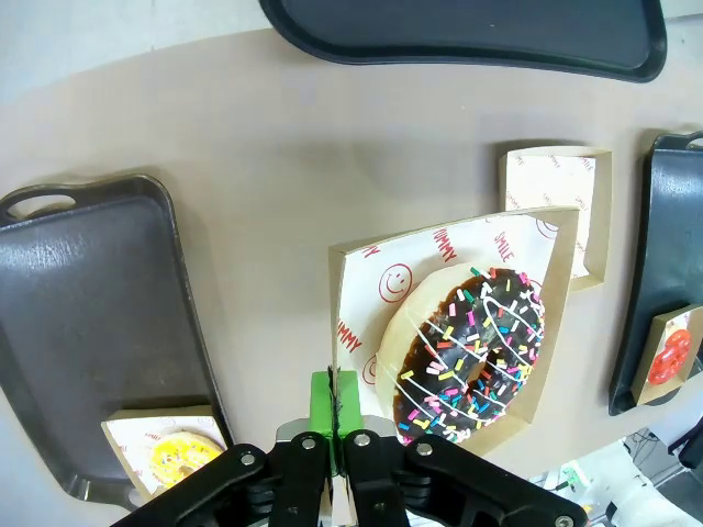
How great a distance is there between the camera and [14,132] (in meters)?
0.269

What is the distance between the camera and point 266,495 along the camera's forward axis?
89 mm

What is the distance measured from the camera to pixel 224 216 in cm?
32.9

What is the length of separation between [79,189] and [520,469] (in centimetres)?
64.2

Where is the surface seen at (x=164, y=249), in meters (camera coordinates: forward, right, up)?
(0.327, -0.159, 0.019)

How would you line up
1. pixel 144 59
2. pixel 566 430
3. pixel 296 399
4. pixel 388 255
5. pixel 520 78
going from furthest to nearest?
pixel 566 430 > pixel 296 399 > pixel 520 78 > pixel 144 59 > pixel 388 255

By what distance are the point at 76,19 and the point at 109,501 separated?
0.563m

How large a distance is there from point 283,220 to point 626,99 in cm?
40.2

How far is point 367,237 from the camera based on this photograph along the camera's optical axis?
353 millimetres

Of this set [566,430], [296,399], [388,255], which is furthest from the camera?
[566,430]

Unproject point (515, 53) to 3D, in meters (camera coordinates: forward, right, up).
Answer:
(0.309, 0.159, 0.203)

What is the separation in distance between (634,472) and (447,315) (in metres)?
0.814

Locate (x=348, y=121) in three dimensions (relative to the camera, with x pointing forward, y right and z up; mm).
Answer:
(317, 4, 126)

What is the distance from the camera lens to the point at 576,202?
14.33 inches

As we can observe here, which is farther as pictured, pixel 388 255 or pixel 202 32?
pixel 202 32

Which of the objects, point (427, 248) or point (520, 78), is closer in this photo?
point (427, 248)

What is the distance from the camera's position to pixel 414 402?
165 millimetres

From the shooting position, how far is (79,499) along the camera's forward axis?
0.396 m

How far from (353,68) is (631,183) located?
340mm

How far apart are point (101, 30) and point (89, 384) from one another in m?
0.357

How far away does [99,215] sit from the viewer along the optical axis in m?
0.308

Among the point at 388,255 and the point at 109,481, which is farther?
the point at 109,481

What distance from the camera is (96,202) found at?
11.87 inches
